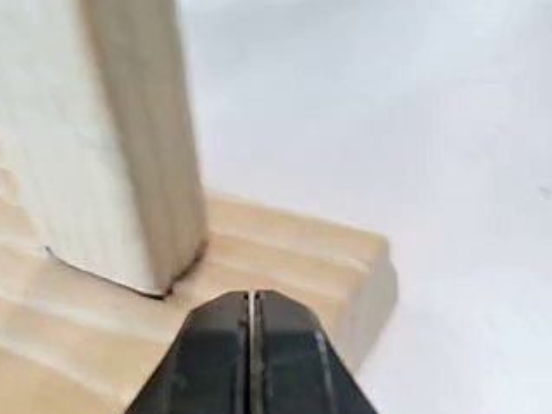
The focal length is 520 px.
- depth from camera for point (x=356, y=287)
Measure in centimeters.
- 10.4 cm.
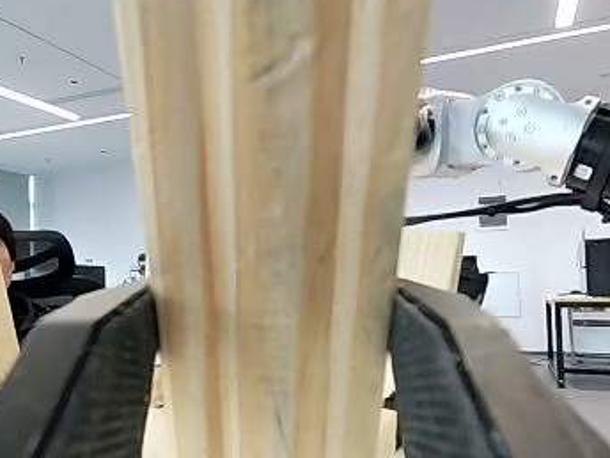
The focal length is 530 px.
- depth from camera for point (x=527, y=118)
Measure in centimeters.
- 37.7 cm.
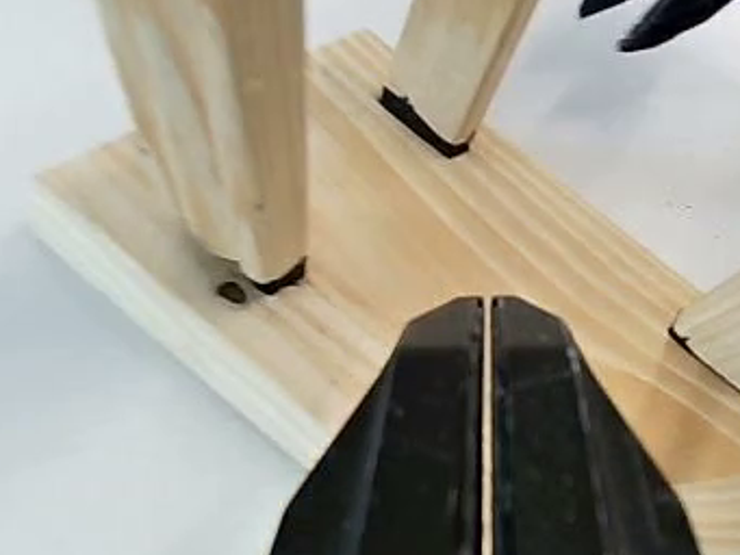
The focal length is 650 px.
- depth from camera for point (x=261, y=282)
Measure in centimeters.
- 20.4 cm.
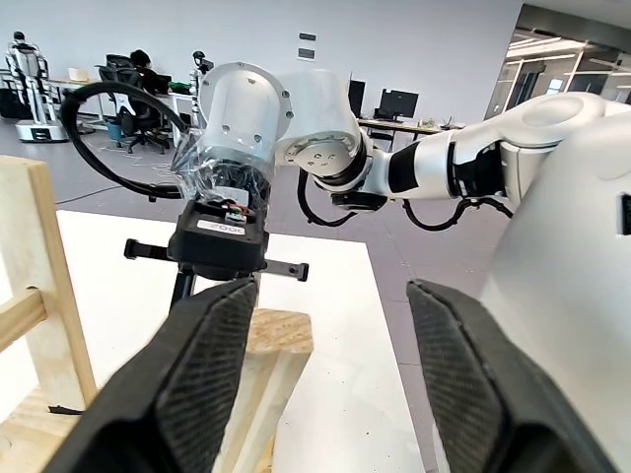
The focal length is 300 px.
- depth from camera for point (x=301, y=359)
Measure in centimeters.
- 15.5 cm.
